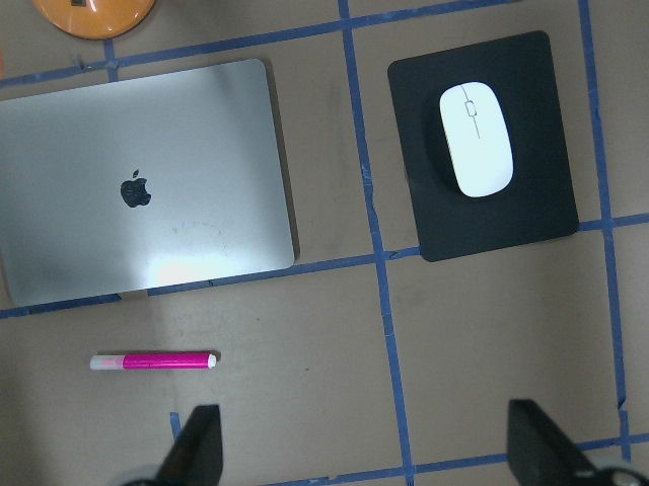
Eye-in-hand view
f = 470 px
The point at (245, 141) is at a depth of 48.3 cm.
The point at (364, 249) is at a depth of 49.7 cm.
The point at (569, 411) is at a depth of 51.0 cm.
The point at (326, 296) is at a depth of 50.3 cm.
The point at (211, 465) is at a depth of 13.3 cm.
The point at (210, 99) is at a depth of 48.0 cm.
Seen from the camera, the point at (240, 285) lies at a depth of 50.3 cm.
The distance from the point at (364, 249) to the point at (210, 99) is 22.1 cm.
